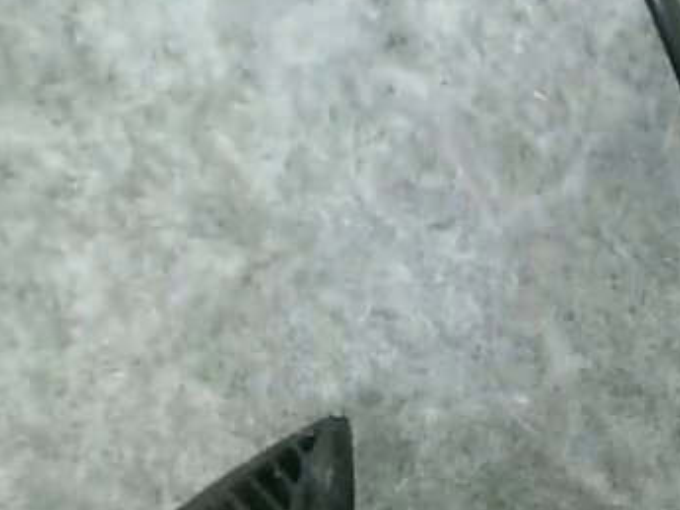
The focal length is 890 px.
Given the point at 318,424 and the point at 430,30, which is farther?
the point at 430,30

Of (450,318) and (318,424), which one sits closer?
(318,424)

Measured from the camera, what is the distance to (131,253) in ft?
0.468

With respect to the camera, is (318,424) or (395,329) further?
(395,329)

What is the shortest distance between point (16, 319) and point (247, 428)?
0.038m

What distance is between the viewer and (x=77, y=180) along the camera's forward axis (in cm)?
14.4

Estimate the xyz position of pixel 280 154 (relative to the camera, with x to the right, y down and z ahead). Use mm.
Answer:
(-10, -17, 150)

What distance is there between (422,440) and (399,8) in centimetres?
7.5

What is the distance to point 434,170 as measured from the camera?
15.5 centimetres

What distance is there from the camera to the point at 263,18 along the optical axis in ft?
0.506

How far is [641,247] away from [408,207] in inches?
1.75

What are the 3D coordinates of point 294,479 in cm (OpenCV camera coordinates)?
(-0.6, 3.0, 11.7)

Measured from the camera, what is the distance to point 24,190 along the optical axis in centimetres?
14.2

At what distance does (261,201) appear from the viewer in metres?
0.148

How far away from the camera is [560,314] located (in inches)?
6.05

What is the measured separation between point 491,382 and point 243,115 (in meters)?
0.061

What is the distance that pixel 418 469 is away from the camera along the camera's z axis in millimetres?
144

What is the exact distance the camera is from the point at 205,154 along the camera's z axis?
14.8cm

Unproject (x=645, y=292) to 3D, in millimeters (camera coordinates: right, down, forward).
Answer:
(56, 7, 158)

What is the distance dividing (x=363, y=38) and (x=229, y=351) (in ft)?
0.193
